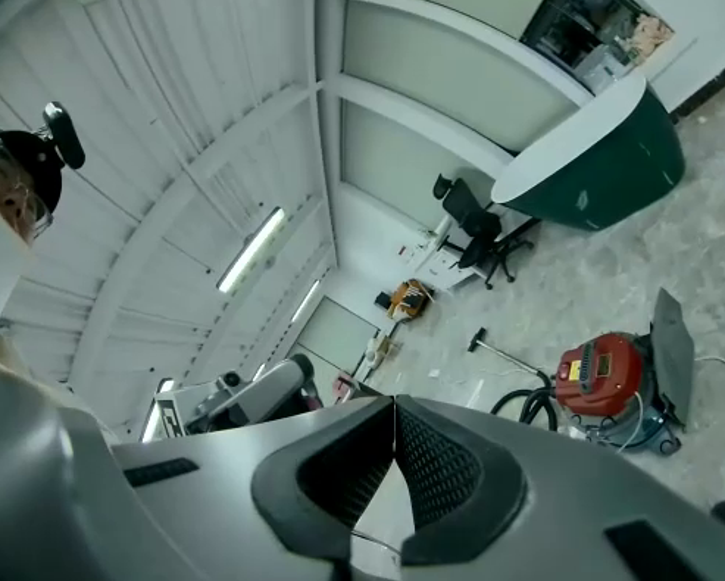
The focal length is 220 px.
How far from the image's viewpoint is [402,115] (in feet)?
5.976

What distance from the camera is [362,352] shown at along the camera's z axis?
663.8cm

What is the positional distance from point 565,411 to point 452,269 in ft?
8.063

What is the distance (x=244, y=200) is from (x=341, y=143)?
1.509m

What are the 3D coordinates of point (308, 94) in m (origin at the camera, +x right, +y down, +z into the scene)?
(-0.607, -1.975, 1.838)

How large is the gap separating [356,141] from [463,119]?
1461 mm

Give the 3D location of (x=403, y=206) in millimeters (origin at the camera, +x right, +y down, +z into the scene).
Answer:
(620, -1307, 3290)

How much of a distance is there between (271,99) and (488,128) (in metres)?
2.059

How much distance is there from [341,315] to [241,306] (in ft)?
12.291

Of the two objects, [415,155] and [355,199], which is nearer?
[415,155]

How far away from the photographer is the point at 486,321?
192.0cm

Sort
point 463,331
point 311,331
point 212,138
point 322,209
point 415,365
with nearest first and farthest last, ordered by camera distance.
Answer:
point 212,138
point 463,331
point 415,365
point 322,209
point 311,331

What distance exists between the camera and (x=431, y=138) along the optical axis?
6.116 ft

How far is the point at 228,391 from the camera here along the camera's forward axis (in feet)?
0.690

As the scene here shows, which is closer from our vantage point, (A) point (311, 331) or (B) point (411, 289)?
(B) point (411, 289)

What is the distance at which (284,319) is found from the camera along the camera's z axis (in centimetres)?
525.4

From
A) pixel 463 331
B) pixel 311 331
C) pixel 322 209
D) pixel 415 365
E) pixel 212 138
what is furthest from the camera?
pixel 311 331

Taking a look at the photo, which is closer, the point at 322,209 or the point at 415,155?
the point at 415,155

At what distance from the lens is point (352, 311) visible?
662.6 centimetres

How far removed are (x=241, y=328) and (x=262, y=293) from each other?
30.81 inches

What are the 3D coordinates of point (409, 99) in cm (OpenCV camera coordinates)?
(40.1, -184.7, 172.5)

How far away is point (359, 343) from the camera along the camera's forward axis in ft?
21.865

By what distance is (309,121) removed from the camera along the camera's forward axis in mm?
2337
